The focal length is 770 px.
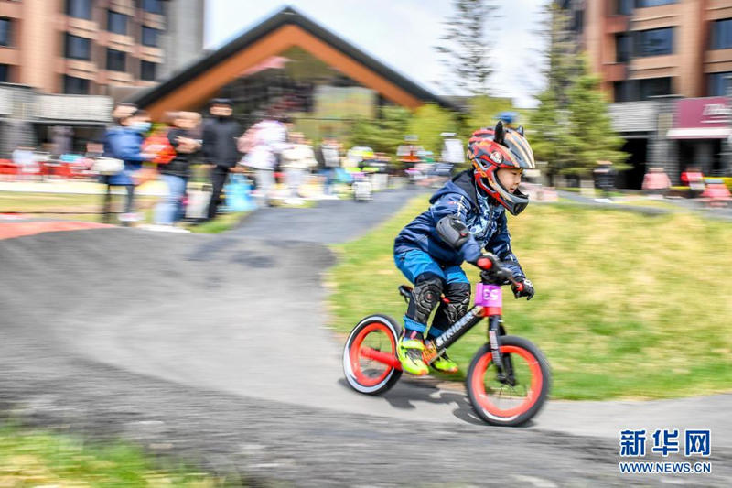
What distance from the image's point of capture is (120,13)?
2438 inches

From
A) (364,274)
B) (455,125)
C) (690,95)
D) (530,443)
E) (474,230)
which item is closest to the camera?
(530,443)

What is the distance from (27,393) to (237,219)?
8.76 m

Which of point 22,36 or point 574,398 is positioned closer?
point 574,398

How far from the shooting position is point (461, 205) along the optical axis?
17.8ft

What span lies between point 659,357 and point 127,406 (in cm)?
487

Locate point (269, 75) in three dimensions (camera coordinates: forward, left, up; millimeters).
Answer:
(38719, 4860, 8476)

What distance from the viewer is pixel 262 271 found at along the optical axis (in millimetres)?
9891

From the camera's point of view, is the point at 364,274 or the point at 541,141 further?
the point at 541,141

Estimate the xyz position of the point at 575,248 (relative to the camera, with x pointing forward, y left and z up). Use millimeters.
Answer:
(10422, -2846, -62)

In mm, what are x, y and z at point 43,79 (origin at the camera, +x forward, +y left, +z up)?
(55562, 23303, 11900)

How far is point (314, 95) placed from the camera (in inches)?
1559

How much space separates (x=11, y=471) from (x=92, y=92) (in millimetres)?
60544

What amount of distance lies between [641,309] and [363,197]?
31.3 feet

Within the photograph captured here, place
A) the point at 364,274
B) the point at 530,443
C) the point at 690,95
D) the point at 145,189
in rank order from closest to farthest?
the point at 530,443 < the point at 364,274 < the point at 145,189 < the point at 690,95

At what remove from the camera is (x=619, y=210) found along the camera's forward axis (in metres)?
12.1

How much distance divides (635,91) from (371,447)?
5019cm

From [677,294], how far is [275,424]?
234 inches

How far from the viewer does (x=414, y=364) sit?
5.52m

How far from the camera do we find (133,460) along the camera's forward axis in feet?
12.5

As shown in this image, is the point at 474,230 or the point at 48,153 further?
the point at 48,153

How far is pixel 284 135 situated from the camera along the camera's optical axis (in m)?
15.8

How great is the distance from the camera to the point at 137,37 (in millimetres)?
63781
